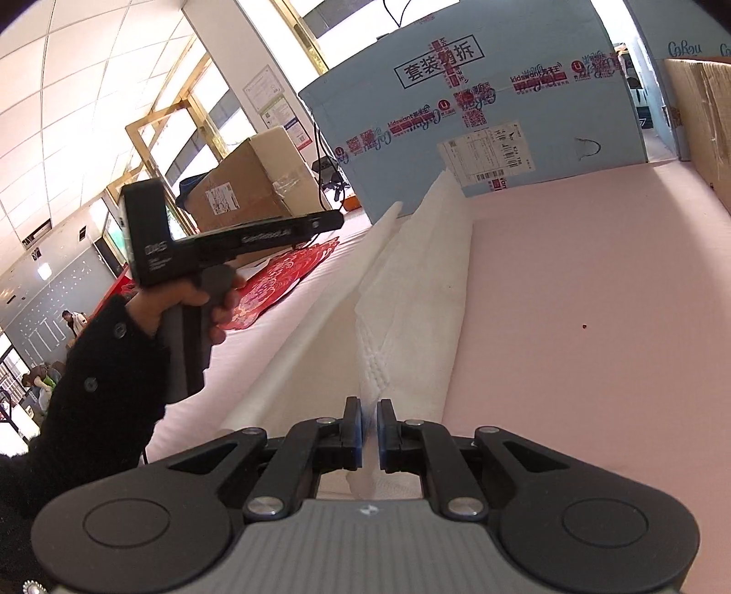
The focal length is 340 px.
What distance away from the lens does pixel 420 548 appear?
45 mm

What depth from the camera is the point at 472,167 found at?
441 mm

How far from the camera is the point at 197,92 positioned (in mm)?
2583

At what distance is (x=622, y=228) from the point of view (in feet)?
0.769

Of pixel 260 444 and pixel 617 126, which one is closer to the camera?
pixel 260 444

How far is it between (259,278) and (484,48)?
58.4 centimetres

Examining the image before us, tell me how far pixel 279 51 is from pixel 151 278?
2253 mm

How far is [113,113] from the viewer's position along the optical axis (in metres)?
2.204

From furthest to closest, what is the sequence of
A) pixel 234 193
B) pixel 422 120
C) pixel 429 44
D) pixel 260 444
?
1. pixel 234 193
2. pixel 422 120
3. pixel 429 44
4. pixel 260 444

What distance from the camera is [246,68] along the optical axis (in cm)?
169.7

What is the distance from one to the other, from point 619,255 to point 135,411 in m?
0.422

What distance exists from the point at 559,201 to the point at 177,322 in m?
0.407

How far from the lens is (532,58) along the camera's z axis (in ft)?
0.953

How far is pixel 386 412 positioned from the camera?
0.110 metres

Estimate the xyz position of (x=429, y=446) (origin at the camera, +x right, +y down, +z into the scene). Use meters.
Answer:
(0.016, 0.031, 0.081)

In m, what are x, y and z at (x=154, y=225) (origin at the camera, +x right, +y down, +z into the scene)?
(-0.151, -0.070, 0.202)

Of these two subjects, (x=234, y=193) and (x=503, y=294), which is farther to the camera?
(x=234, y=193)
